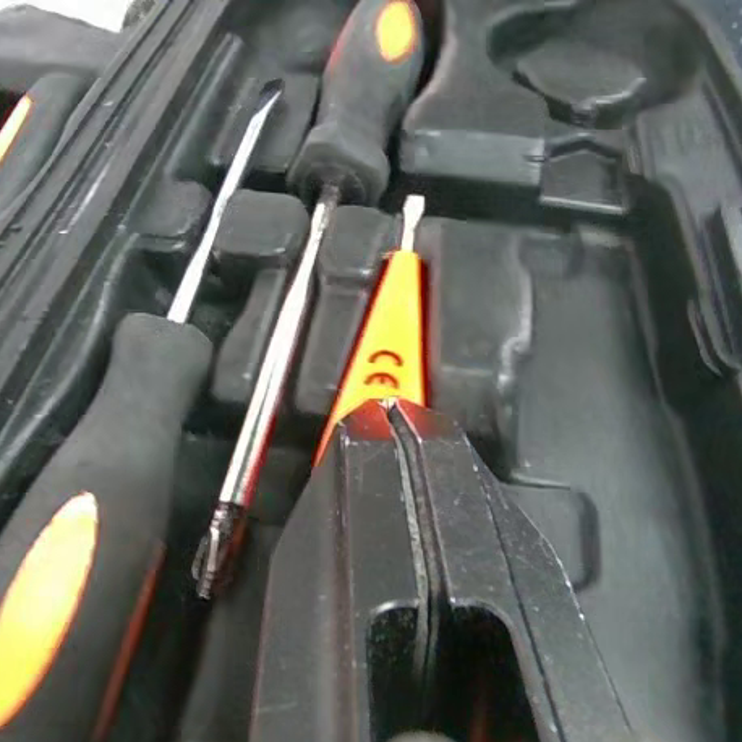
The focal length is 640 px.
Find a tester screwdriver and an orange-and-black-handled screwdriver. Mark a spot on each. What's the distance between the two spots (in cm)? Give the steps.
Tester screwdriver: at (371, 73), depth ≈ 16.3 cm
Orange-and-black-handled screwdriver: at (29, 676), depth ≈ 7.9 cm
Gap in the image plane ≈ 12.6 cm
Depth gap = 16.3 - 7.9 = 8.4 cm
Distance = sqrt(gap in the image plane^2 + depth gap^2) = sqrt(12.6^2 + 8.4^2) = 15.1 cm
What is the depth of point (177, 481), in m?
0.109
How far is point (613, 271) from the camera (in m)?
0.152
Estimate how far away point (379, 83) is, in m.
0.162
